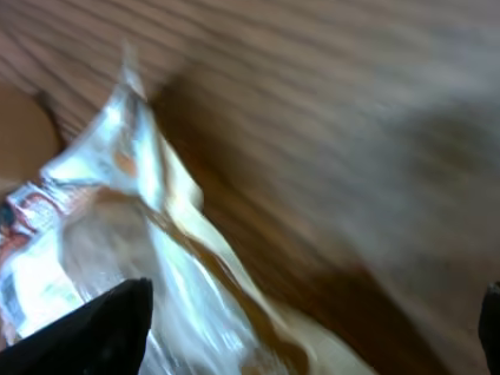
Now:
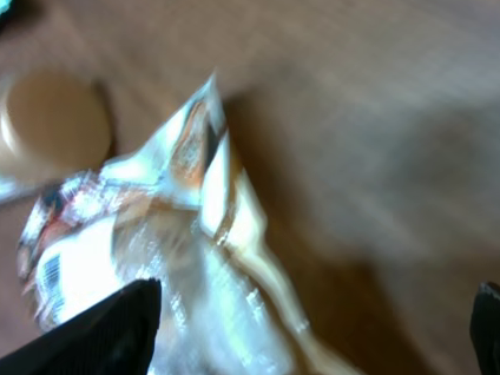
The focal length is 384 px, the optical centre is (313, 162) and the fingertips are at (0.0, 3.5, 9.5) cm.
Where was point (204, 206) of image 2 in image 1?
[145, 188]
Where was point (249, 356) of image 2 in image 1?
[214, 334]
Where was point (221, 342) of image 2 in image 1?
[181, 325]
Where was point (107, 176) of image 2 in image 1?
[50, 176]
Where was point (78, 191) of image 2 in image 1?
[25, 199]
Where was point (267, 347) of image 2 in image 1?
[229, 321]
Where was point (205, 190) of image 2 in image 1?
[143, 171]
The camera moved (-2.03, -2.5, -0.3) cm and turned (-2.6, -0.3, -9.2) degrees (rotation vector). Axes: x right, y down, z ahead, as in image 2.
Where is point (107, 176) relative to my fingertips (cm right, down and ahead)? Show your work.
In image 1: (50, 176)
Lens distortion: small
Corrected for the turn = (50, 176) rotated by (2.6, 0.3, 9.2) degrees = (55, 117)
Disparity in y = 117 - 176 = -59 px
Pixels from centre = 117 - 162 = -45 px
Depth = (focal length * move down - pixels from centre * move ahead) / disparity = (384 * (-2.5) - (-45) * (-0.3)) / (-59) = (-960 - 13.5) / (-59) = -973.5 / (-59) = 16.5 cm
Right of the camera = (x - centre x) * depth / focal length = (107 - 313) * 16.5 / 384 = -8.9 cm
Down from the camera = (y - centre y) * depth / focal length = (176 - 162) * 16.5 / 384 = 0.6 cm
From the fingertips = (right, down, depth) - fingertips = (-8.9, 0.6, 16.5) - (0.0, 3.5, 9.5) = (-8.9, -2.9, 7.0) cm
Is that point where the fingertips would close? no
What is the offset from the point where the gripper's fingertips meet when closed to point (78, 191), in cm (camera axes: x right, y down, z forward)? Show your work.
In image 1: (25, 199)
Lens distortion: small
Corrected for the turn = (25, 199) rotated by (2.6, 0.3, 9.2) degrees = (27, 135)
Disparity in y = 135 - 191 = -56 px
Pixels from centre = 135 - 162 = -27 px
Depth = (focal length * move down - pixels from centre * move ahead) / disparity = (384 * (-2.5) - (-27) * (-0.3)) / (-56) = (-960 - 8.1) / (-56) = -968.1 / (-56) = 17.3 cm
Right of the camera = (x - centre x) * depth / focal length = (78 - 313) * 17.3 / 384 = -10.6 cm
Down from the camera = (y - centre y) * depth / focal length = (191 - 162) * 17.3 / 384 = 1.3 cm
From the fingertips = (right, down, depth) - fingertips = (-10.6, 1.3, 17.3) - (0.0, 3.5, 9.5) = (-10.6, -2.2, 7.8) cm
Is that point where the fingertips would close? no
